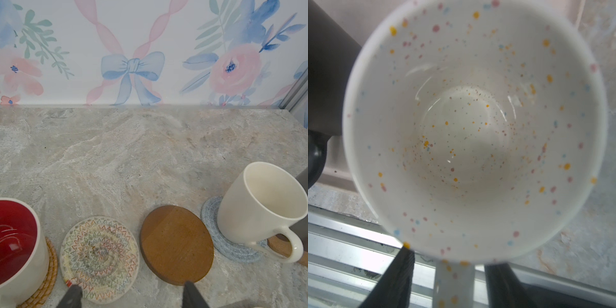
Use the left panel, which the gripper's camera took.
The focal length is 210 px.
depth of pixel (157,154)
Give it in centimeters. 42.9 cm
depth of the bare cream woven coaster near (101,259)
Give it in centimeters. 26.5 cm
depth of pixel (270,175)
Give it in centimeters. 31.9 cm
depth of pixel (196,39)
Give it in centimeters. 49.5 cm
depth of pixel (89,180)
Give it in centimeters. 34.6 cm
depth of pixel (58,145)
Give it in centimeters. 37.6 cm
